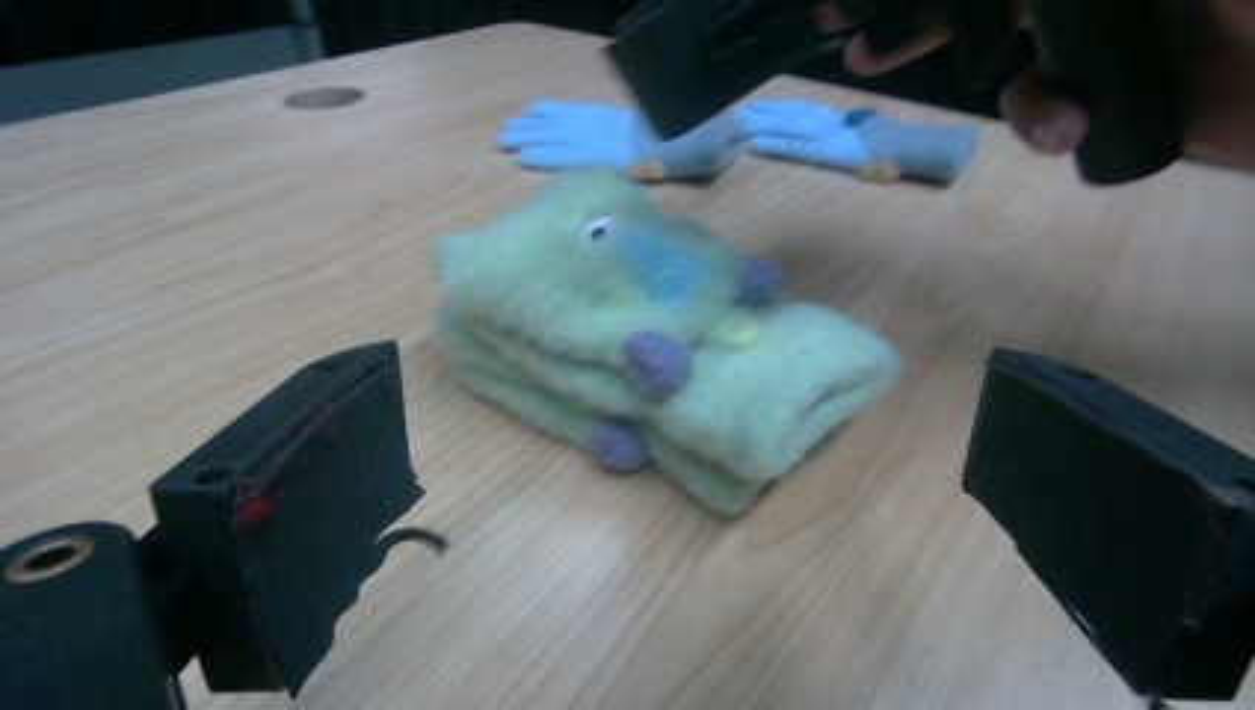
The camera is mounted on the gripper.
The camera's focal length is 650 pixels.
For the green gloves, the width is 7 centimeters.
The longest visible dimension of the green gloves is 10 centimeters.
The green gloves is at a depth of 15 centimeters.
